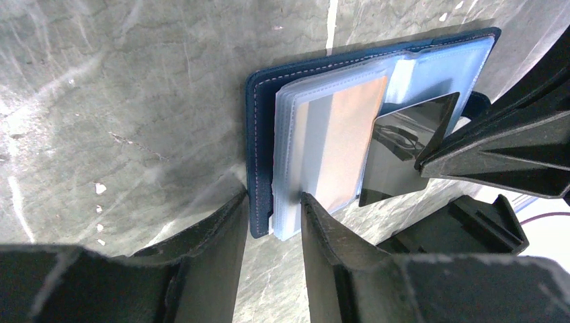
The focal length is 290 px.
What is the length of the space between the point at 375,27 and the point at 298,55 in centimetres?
4.0

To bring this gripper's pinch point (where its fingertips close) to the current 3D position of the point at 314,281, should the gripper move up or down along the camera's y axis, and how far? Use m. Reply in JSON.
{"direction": "down", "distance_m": 0.020}

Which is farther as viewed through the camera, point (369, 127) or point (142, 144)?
point (369, 127)

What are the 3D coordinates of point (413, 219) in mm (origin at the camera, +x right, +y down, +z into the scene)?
(138, 59, 308)

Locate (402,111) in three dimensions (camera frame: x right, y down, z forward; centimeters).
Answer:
(6.3, -2.8, 15.5)

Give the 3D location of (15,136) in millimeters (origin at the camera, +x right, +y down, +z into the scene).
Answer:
(-79, -8, 84)

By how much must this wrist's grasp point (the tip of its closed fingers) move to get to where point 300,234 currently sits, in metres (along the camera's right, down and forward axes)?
(0.017, 0.033, 0.055)

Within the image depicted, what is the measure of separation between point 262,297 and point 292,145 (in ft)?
0.537

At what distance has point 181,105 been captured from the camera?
0.104 m

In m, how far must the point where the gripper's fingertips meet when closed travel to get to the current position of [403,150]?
0.088

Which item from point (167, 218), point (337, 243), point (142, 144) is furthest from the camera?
point (167, 218)

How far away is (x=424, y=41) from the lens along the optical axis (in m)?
0.145

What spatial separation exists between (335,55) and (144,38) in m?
0.075

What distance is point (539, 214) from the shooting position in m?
0.669

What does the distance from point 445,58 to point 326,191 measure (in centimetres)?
9.3

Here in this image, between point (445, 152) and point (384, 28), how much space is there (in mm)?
96

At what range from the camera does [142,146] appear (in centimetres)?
10.6

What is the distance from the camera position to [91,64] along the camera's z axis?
83 mm

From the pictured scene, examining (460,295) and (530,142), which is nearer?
(460,295)

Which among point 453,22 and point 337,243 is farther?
point 453,22

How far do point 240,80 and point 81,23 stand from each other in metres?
0.050

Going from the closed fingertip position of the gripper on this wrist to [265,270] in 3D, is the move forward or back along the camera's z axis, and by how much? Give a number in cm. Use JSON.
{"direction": "forward", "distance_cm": 6.3}

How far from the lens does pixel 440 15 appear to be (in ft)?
0.465

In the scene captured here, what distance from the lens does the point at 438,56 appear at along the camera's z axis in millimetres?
144

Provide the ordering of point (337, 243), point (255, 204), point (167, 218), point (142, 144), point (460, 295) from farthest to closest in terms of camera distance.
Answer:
1. point (255, 204)
2. point (167, 218)
3. point (142, 144)
4. point (337, 243)
5. point (460, 295)

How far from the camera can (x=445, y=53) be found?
145 mm

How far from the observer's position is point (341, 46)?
12.3cm
